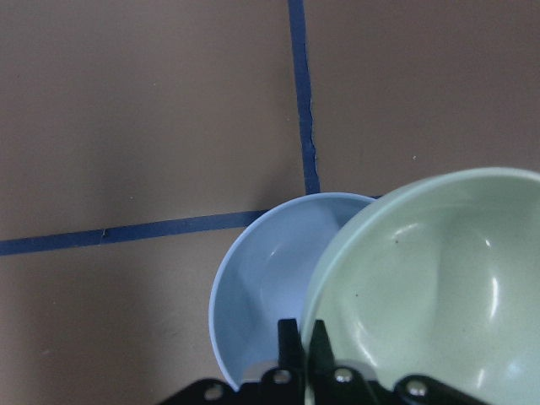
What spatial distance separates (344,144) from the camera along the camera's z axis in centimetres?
26.3

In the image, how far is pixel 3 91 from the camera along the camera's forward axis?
0.816ft

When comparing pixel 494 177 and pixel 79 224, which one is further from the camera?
pixel 79 224

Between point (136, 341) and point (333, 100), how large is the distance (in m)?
0.209

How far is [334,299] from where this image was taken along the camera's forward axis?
7.06 inches

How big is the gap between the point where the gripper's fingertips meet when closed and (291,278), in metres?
0.095

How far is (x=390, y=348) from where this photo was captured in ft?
0.615

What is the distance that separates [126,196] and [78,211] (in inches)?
1.30

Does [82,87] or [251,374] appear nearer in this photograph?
[251,374]

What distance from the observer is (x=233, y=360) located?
0.771 ft

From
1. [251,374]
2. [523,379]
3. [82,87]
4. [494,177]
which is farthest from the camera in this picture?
[82,87]

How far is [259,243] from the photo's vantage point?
24.8cm

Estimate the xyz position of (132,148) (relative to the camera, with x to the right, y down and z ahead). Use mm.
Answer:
(-91, -36, 256)

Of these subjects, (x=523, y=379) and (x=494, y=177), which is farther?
(x=523, y=379)

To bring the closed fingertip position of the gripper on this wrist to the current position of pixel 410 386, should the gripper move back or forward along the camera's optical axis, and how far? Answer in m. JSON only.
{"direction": "back", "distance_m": 0.055}

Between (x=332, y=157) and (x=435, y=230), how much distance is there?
0.345 ft

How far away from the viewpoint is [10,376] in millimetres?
263

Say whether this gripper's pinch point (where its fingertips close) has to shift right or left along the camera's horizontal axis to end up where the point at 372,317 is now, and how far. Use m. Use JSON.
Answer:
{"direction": "right", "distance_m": 0.036}

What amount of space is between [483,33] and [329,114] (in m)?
0.116

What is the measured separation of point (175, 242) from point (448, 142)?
0.197m

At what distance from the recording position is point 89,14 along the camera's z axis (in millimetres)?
247

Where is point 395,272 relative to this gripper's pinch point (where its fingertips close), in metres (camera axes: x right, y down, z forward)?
(0.044, -0.026, 0.019)

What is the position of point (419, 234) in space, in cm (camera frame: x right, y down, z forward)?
(6.6, 1.3, 17.3)

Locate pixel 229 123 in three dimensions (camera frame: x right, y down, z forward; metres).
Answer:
(-0.027, -0.053, 0.258)

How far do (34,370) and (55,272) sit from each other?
0.069m

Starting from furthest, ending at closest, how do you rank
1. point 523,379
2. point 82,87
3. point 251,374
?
point 82,87, point 523,379, point 251,374

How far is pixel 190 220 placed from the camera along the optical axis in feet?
0.859
